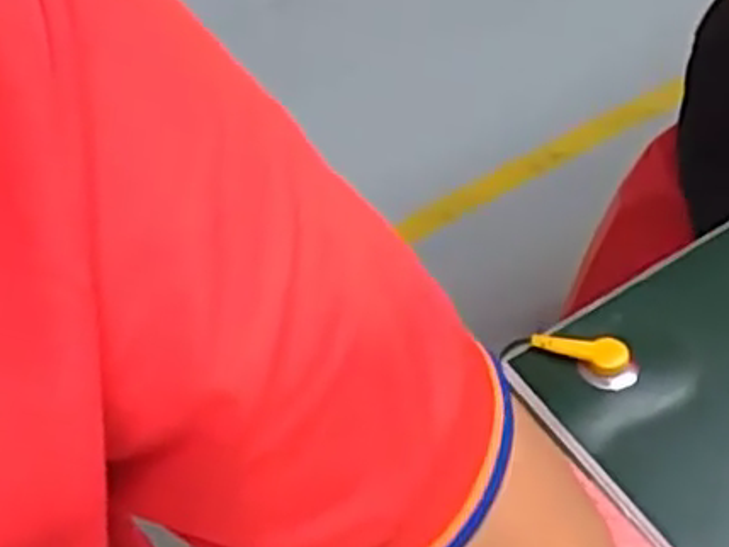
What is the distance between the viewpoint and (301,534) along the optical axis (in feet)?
0.865

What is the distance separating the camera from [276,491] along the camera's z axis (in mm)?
255

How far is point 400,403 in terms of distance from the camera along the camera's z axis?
0.862ft

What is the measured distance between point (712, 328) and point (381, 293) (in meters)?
0.250

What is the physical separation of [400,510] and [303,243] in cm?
7.7

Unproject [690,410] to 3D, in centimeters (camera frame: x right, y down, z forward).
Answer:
(13.6, 5.7, 43.6)

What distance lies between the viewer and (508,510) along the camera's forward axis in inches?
12.14

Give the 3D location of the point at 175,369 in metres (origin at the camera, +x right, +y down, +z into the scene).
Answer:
(-0.039, 0.020, 0.227)

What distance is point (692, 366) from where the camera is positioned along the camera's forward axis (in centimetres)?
44.9

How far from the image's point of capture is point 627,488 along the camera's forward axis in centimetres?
41.1

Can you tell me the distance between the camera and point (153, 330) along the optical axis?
0.725 ft

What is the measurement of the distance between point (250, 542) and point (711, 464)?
0.230 m

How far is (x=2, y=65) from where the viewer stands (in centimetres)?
18.6

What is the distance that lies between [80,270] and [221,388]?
4.8 cm

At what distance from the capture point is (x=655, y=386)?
17.36 inches

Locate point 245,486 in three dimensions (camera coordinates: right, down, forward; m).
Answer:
(-0.027, 0.049, 0.252)

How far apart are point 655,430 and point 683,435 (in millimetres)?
13
